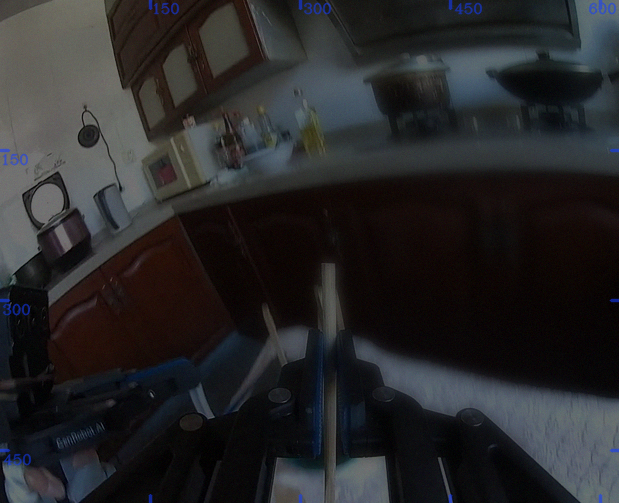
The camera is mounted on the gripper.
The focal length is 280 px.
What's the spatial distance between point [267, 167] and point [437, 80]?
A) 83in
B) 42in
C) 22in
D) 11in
C) 22in
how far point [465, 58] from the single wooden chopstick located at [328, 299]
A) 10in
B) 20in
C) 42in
C) 42in
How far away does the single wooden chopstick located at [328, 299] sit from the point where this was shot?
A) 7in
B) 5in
B) 5in
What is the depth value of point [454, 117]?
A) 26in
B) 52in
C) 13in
A) 26in
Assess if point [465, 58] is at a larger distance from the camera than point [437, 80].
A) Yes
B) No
A) Yes
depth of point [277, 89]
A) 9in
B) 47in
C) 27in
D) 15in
B) 47in
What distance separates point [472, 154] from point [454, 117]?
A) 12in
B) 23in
A) 12in
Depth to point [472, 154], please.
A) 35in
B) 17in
B) 17in
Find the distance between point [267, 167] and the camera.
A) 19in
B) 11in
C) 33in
C) 33in
